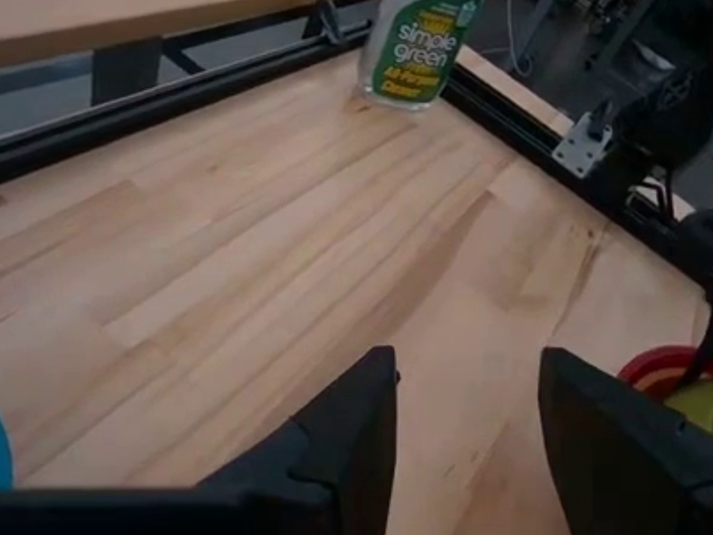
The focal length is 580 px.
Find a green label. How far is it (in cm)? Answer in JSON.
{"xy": [432, 22], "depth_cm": 61.8}
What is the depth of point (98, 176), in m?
0.434
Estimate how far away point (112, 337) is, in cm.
35.8
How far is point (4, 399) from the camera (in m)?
0.311
